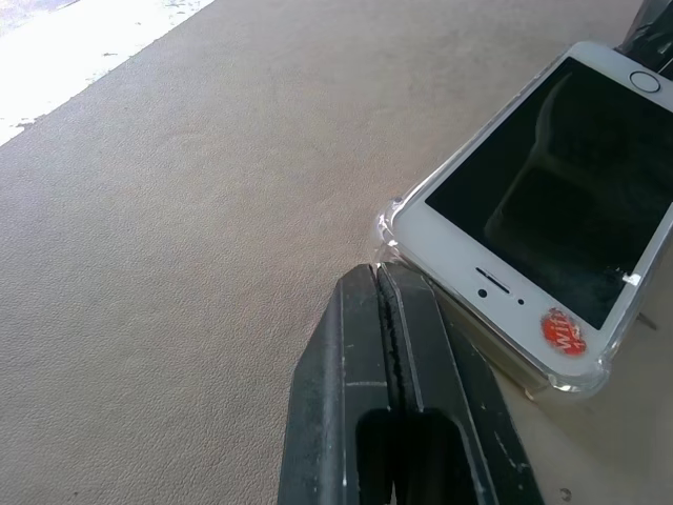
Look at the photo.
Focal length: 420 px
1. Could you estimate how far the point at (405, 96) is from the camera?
14.1 cm, roughly.
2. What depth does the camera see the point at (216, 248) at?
About 10.3 cm.
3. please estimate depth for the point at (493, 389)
Around 6.2 cm.
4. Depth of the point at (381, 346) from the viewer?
The point at (381, 346) sits about 6.6 cm away.
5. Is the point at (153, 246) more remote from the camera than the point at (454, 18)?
No
